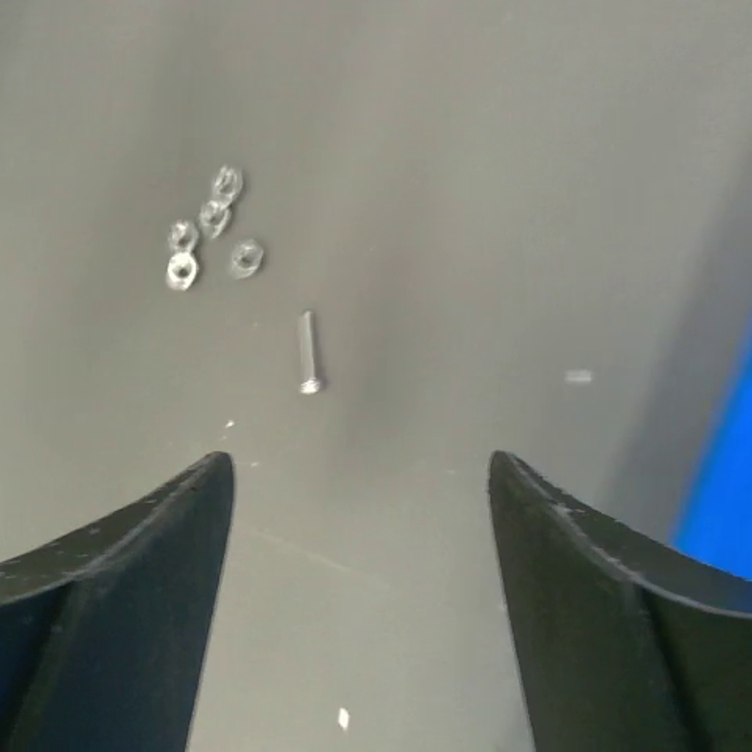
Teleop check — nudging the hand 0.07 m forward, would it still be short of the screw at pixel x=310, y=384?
Yes
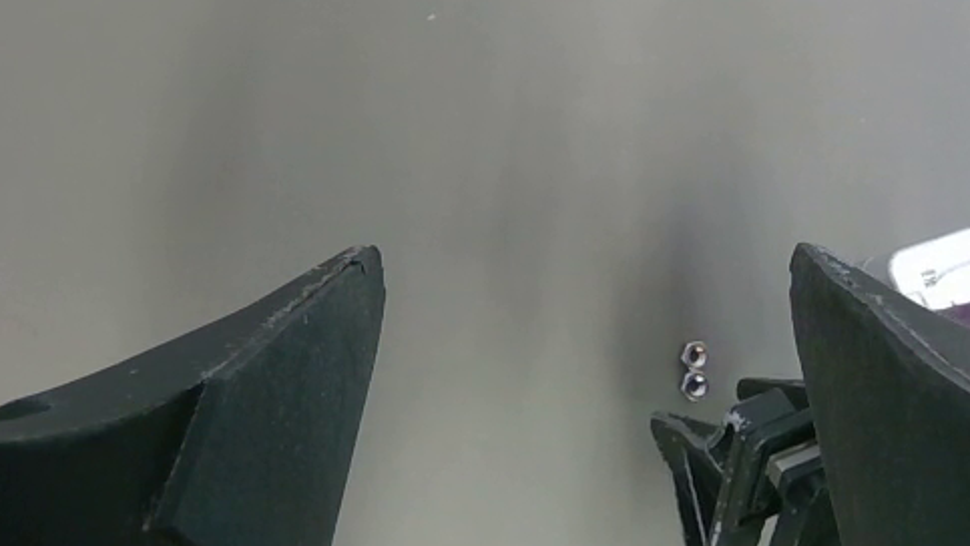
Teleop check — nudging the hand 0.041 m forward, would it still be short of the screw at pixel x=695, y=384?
Yes
